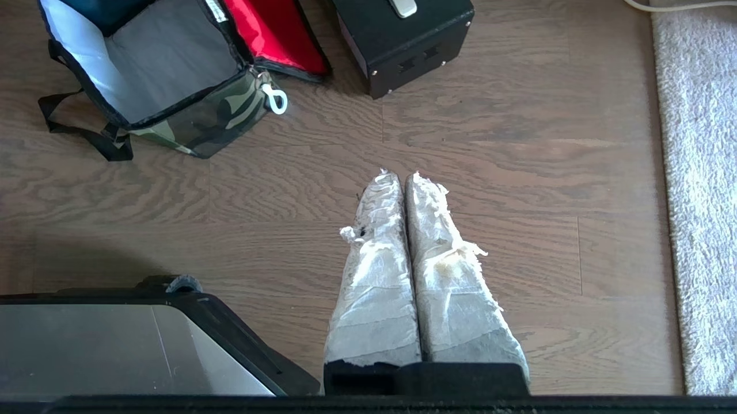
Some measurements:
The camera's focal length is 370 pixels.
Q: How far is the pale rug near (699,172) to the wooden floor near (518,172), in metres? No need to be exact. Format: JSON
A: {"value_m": 0.29}
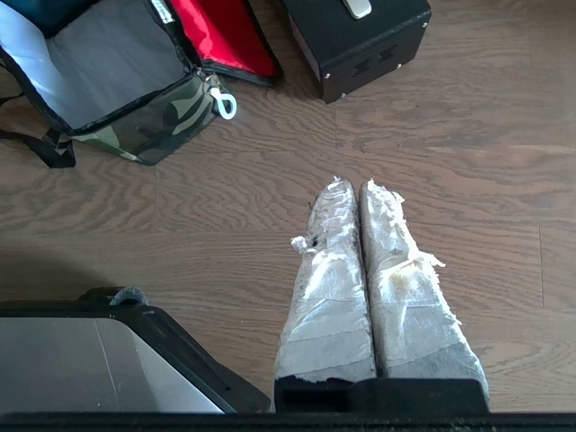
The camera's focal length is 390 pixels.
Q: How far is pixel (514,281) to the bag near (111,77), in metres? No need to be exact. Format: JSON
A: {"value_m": 0.74}
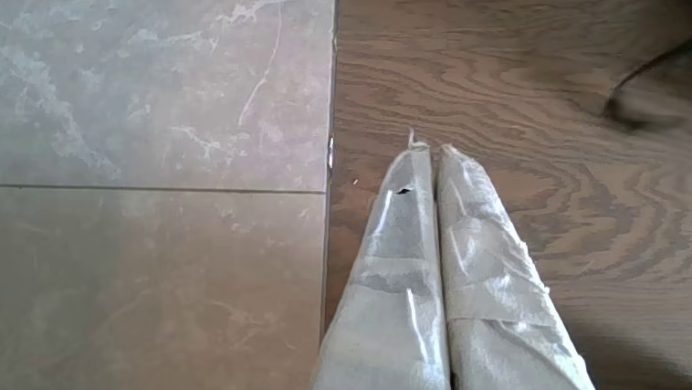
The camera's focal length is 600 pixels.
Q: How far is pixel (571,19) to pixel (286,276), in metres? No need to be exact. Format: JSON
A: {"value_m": 0.44}
